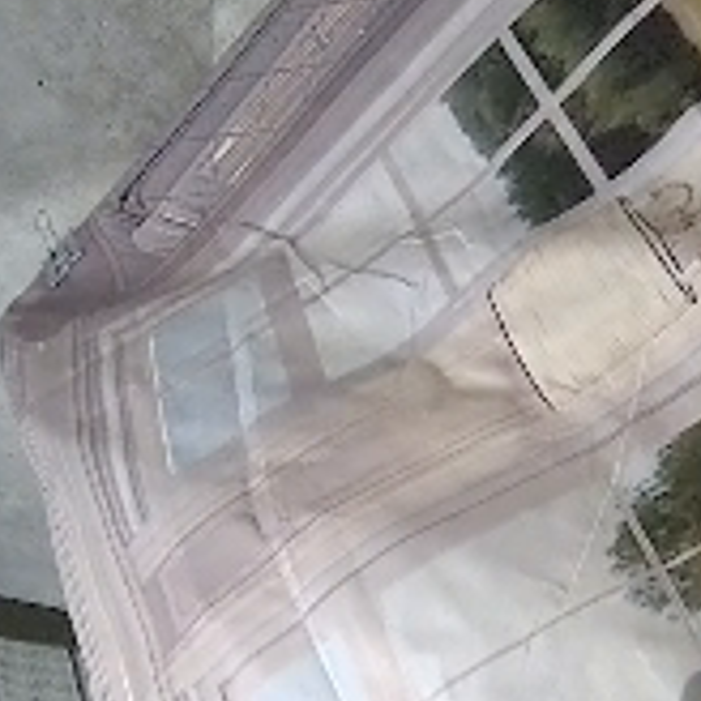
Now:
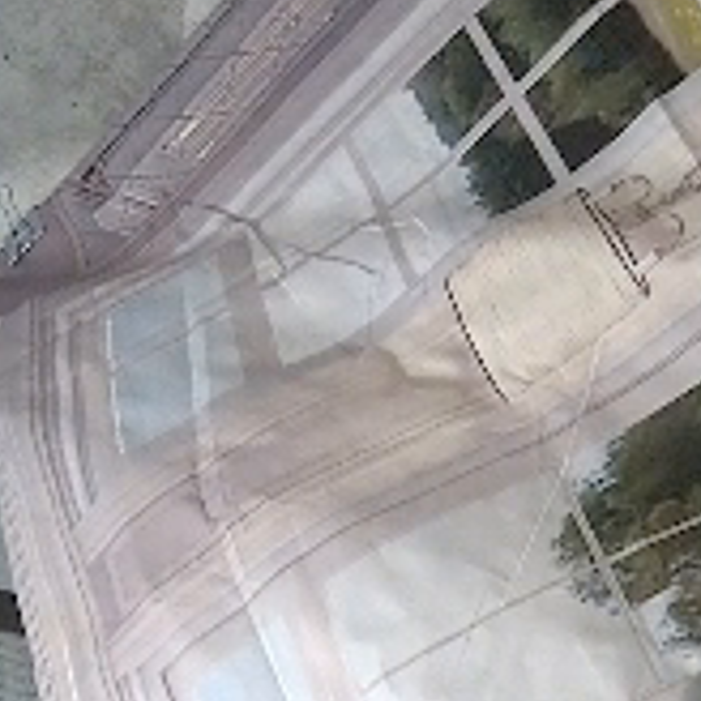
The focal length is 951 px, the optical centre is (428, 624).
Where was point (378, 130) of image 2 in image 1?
[414, 143]
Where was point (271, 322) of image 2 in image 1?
[314, 338]
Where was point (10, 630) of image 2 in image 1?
[47, 643]
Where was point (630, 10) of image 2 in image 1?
[666, 17]
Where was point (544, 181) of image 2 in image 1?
[585, 190]
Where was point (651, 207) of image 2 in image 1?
[694, 213]
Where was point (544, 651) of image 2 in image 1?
[605, 658]
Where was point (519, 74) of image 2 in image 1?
[555, 84]
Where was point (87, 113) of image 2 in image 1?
[121, 134]
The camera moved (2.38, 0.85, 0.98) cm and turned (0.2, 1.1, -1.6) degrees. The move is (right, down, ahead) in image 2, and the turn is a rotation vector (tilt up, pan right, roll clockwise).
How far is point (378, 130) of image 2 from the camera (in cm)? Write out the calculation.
Match in image 1: (414, 143)
Lens distortion: small, but non-square pixels can throw off triangulation
Depth by eye ≈ 75.4 cm
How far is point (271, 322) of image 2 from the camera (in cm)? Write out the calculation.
Match in image 1: (314, 338)
Lens distortion: small, but non-square pixels can throw off triangulation
Depth by eye ≈ 73.4 cm
